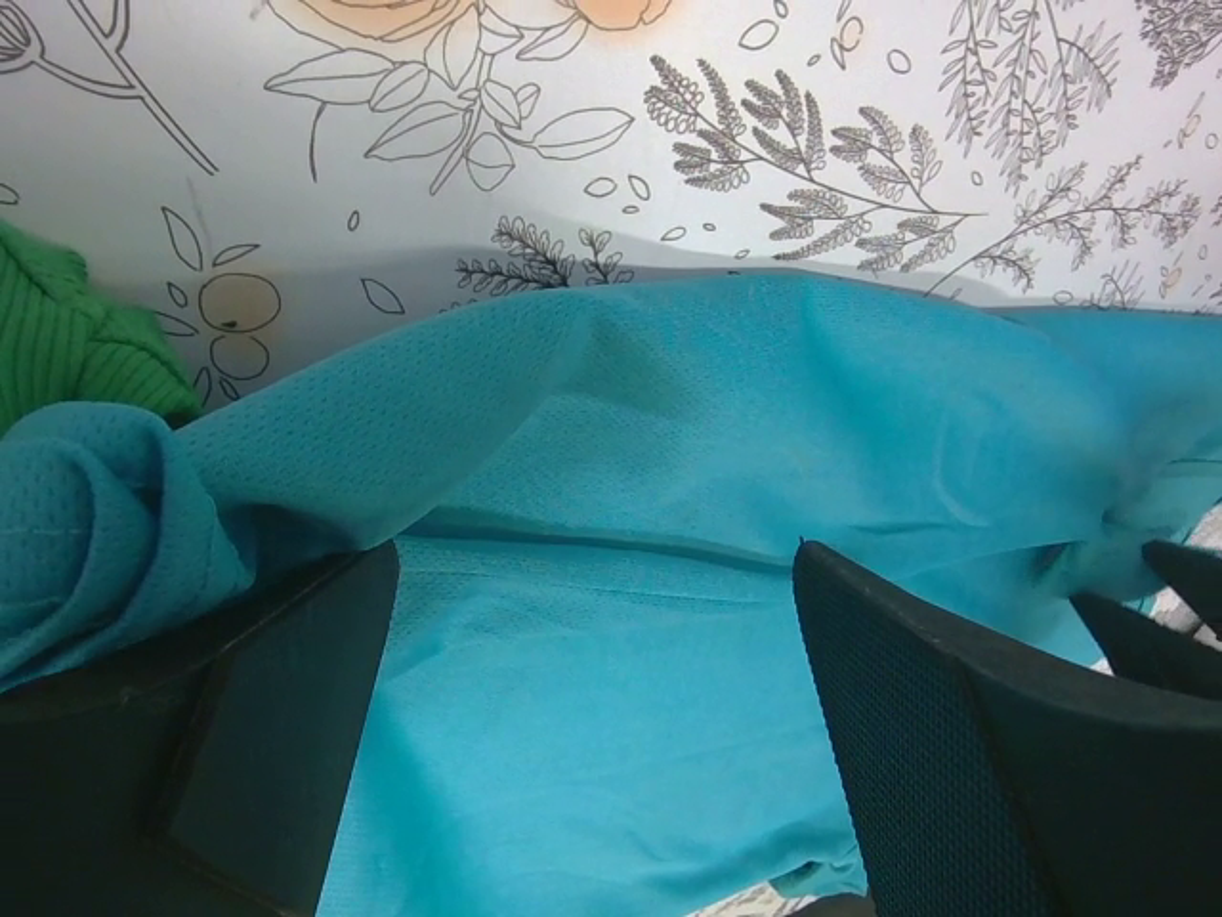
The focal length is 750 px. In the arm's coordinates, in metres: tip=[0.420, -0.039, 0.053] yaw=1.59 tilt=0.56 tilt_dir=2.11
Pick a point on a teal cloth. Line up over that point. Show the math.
Teal cloth: at (596, 469)
Spot straight below the gripper: (528, 479)
Gap right in the image ≈ 0.018 m
Gap up in the image ≈ -0.002 m
Image right, in the arm's axes = (cos(yaw), sin(yaw)) = (cos(1.59), sin(1.59)) = (-0.019, 1.000)
Image up, in the arm's axes = (-sin(yaw), cos(yaw)) = (-1.000, -0.019)
Move = gap right × image right + gap up × image up = 0.018 × (-0.019, 1.000) + (-0.002) × (-1.000, -0.019) = (0.002, 0.018) m
Goal = tip + move = (0.420, -0.039) + (0.002, 0.018) = (0.422, -0.021) m
Distance to move = √(0.002² + 0.018²) = 0.018 m
Already lined up (within 0.02 m)? 0.018 < 0.02, so yes
